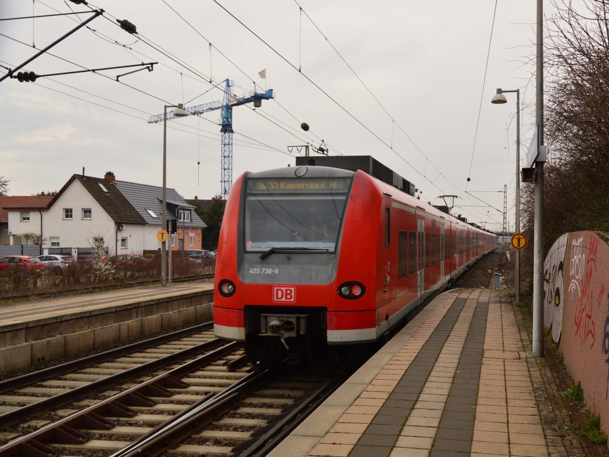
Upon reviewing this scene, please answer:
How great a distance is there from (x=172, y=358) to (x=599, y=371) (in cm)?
720

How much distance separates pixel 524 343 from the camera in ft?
32.8

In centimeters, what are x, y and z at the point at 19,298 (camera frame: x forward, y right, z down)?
(2090, -984, 242)

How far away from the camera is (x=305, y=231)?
8555 mm

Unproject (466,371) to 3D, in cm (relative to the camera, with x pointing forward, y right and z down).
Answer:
(766, 205, 180)

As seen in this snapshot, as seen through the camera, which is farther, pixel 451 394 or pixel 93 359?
pixel 93 359

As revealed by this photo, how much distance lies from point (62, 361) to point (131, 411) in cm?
414

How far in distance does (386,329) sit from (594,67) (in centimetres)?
478

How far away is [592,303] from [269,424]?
354 cm

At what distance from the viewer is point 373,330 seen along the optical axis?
8.28 meters

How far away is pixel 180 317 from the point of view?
16041 mm

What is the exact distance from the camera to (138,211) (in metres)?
49.9

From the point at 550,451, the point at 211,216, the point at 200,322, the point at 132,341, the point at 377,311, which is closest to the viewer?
the point at 550,451

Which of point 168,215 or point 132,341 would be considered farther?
point 168,215

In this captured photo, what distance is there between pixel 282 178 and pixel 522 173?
3.72m

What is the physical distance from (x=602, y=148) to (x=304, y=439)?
263 inches

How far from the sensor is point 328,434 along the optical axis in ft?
16.7

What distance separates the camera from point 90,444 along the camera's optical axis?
6246 mm

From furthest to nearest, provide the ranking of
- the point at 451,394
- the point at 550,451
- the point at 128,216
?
the point at 128,216
the point at 451,394
the point at 550,451

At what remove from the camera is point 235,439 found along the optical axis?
20.7 ft

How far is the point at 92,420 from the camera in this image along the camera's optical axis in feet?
22.2

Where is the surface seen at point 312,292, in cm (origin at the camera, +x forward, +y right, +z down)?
(803, 10, 84)
